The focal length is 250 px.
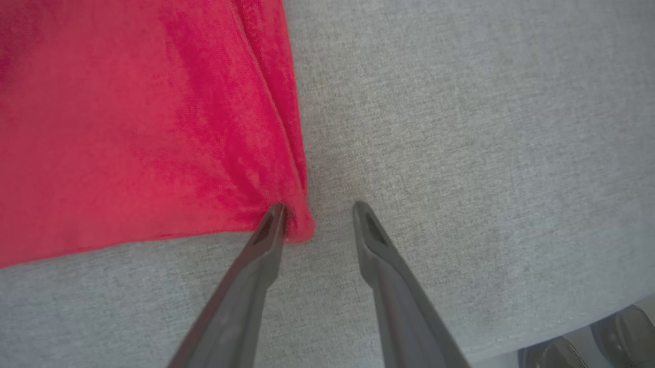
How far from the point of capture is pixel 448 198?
106mm

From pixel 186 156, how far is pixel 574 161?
17.0 centimetres

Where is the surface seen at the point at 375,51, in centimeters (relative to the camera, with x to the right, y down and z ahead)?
(2.1, -6.5, 10.6)

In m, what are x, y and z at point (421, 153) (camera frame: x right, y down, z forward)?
(0.040, -0.021, 0.105)

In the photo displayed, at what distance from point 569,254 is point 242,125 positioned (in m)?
0.157

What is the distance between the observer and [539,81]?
0.352 feet

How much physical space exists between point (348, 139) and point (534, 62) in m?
0.091

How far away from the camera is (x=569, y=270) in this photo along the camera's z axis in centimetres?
11.1

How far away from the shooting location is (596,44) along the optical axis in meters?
0.110

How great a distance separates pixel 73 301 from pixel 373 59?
0.535ft

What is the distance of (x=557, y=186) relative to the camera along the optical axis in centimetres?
10.8

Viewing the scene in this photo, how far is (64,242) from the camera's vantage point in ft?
0.334

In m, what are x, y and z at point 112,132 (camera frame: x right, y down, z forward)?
(-0.089, -0.029, 0.101)

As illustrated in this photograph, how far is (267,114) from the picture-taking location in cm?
10.4

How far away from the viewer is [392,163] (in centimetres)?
10.5

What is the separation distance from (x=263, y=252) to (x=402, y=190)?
0.062 meters

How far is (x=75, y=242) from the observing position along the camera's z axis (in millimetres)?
102
